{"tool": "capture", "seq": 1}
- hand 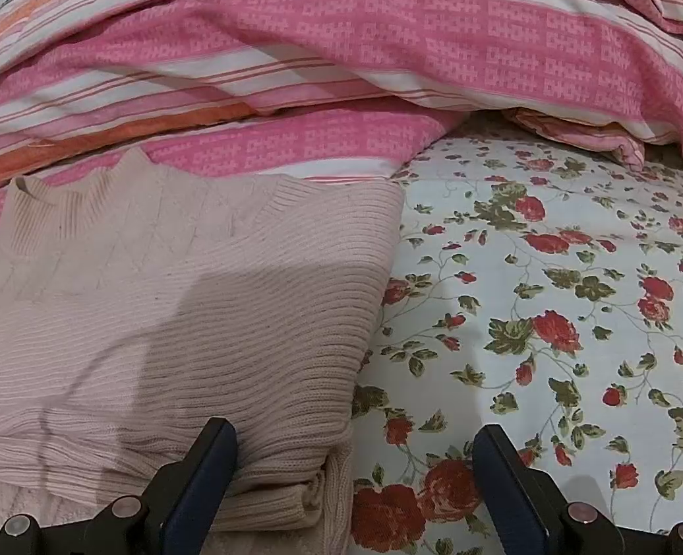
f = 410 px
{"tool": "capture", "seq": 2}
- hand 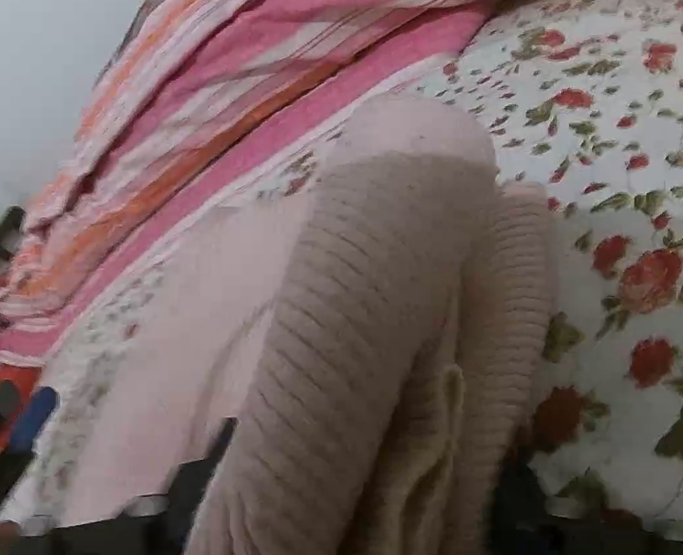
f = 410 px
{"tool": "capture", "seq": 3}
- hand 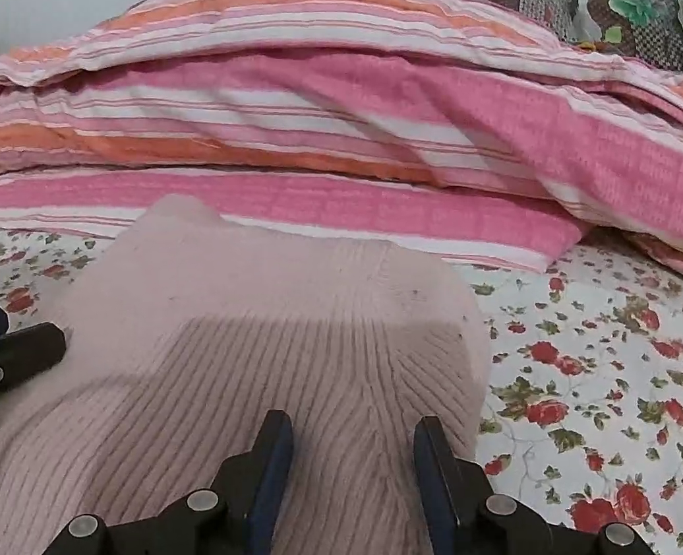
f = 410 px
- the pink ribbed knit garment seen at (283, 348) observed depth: 6.0 in.
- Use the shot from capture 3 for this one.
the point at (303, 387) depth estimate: 5.3 in.
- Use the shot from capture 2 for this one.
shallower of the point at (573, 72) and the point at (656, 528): The point at (656, 528).
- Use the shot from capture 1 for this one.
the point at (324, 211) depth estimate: 7.0 in.
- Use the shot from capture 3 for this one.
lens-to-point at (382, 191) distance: 13.0 in.
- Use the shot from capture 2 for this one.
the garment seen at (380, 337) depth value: 2.7 in.
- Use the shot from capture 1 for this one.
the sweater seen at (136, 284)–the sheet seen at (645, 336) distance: 8.9 in.
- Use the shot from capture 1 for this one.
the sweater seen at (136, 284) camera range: 6.7 in.
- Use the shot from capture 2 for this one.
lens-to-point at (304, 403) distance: 2.5 in.
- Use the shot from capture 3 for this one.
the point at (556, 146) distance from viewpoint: 10.4 in.
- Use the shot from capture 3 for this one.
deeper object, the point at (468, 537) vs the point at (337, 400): The point at (337, 400).
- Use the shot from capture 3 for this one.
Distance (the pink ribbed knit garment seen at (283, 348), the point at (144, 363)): 2.2 in.
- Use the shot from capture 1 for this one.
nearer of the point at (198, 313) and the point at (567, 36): The point at (198, 313).
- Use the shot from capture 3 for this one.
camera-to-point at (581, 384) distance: 7.1 in.
